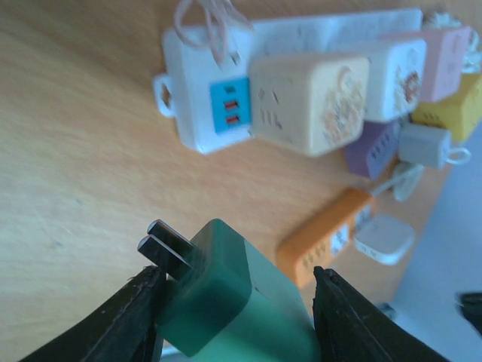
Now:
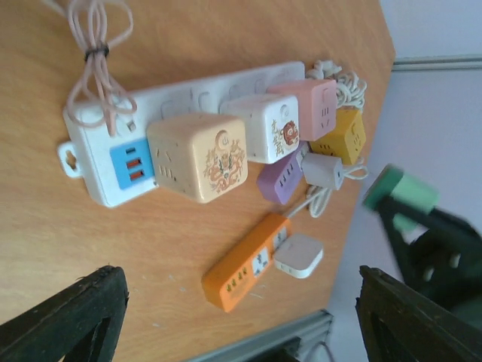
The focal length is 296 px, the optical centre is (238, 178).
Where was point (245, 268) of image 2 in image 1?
[323, 244]
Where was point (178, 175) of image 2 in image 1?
[284, 120]
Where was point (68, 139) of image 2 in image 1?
[165, 71]
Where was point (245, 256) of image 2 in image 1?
[325, 230]
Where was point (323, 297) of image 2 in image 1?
[389, 290]
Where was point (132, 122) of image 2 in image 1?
[236, 54]
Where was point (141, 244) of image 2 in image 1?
[223, 202]
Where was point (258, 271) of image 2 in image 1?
[336, 249]
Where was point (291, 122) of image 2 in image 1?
[415, 74]
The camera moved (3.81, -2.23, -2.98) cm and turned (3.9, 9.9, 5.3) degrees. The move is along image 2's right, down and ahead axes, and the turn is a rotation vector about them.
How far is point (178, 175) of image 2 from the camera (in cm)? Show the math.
Same point in image 1: (284, 120)
Lens distortion: small
Corrected for the turn = (284, 120) rotated by (-3.9, -9.9, -5.3) degrees = (228, 140)
Parallax in x = 228 - 178 = 50 px
Pixels from centre = 228 - 238 = -10 px
Depth = (focal length * move right - pixels from centre * move ahead) / parallax = (296 * 3.81 - (-10) * (-2.98)) / 50 = (1127.76 - 29.8) / 50 = 1097.96 / 50 = 22.0 cm
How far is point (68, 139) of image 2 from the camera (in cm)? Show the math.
Same point in image 1: (165, 71)
Lens distortion: small
Corrected for the turn = (165, 71) rotated by (-3.9, -9.9, -5.3) degrees = (101, 97)
Parallax in y = 97 - 139 = -42 px
Pixels from centre = 97 - 178 = -81 px
Depth = (focal length * move down - pixels from centre * move ahead) / parallax = (296 * (-2.23) - (-81) * (-2.98)) / (-42) = (-660.08 - 241.38) / (-42) = -901.46 / (-42) = 21.5 cm
